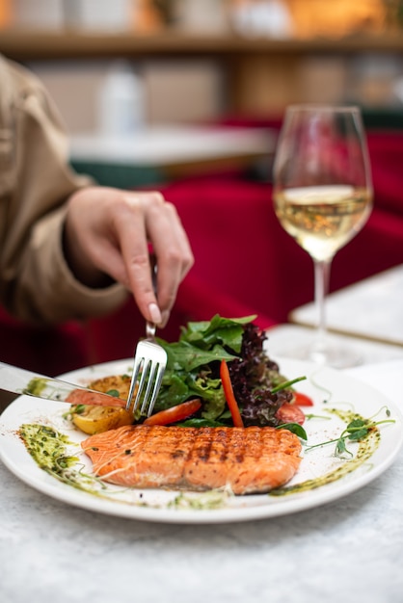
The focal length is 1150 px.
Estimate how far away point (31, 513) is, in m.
0.69
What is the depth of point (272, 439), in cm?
72.2
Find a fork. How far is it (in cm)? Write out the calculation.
Pixel: (147, 368)
Endpoints: (142, 412), (155, 264)
Span in pixels = √((155 − 142)² + (412 − 264)²) = 149 px
True span ≈ 10.2 cm
Depth = focal length × true span ÷ span in pixels = 1150 × 10.2 ÷ 149 = 78.7 cm
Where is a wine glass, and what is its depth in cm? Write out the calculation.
Pixel: (323, 199)
Endpoints: (319, 105), (325, 363)
Span in pixels = √((325 − 319)² + (363 − 105)²) = 258 px
True span ≈ 22.8 cm
Depth = focal length × true span ÷ span in pixels = 1150 × 22.8 ÷ 258 = 101.6 cm
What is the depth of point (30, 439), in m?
0.74
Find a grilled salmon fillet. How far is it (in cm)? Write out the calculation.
Pixel: (195, 458)
Endpoints: (85, 452), (299, 459)
Span in pixels = √((299 − 85)² + (459 − 452)²) = 214 px
True span ≈ 12.9 cm
Depth = focal length × true span ÷ span in pixels = 1150 × 12.9 ÷ 214 = 69.3 cm
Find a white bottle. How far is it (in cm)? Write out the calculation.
Pixel: (120, 101)
Endpoints: (119, 137), (123, 61)
Span in pixels = √((123 − 119)² + (137 − 61)²) = 76 px
True span ≈ 20.8 cm
Depth = focal length × true span ÷ span in pixels = 1150 × 20.8 ÷ 76 = 314.7 cm
